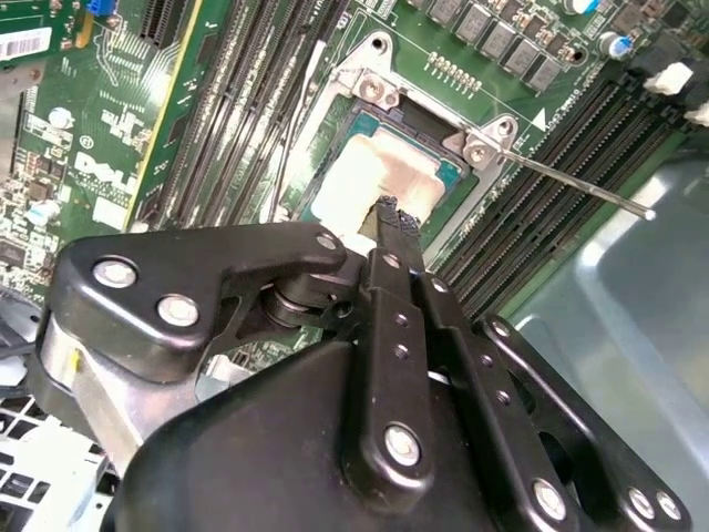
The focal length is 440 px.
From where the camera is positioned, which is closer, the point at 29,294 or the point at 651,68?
the point at 651,68

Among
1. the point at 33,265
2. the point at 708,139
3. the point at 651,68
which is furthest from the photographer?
the point at 33,265

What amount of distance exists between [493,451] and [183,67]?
0.422 ft

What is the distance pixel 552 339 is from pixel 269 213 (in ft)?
0.431

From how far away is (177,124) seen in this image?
15.2 cm

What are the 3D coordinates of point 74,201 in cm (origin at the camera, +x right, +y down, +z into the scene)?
(-12.0, -2.7, 18.7)

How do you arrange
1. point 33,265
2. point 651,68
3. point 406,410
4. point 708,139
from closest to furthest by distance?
point 406,410 → point 651,68 → point 708,139 → point 33,265

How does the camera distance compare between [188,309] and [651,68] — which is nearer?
[188,309]

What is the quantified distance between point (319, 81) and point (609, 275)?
0.452 feet

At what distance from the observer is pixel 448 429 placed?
80 millimetres

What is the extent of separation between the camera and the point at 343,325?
111 mm

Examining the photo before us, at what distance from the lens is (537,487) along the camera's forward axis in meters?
0.066

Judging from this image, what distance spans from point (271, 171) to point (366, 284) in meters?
0.088

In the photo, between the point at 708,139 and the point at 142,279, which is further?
the point at 708,139

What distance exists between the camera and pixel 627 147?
0.167 metres

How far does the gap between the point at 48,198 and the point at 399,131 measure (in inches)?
5.98

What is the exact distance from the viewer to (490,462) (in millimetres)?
72

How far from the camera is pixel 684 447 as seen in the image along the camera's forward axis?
0.124 meters

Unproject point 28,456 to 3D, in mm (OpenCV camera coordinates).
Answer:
(-170, 101, 227)

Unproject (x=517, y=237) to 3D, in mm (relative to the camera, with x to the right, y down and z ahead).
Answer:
(71, -11, 189)

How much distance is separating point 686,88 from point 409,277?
0.113 m

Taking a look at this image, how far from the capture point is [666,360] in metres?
0.141

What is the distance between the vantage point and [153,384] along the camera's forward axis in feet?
0.227
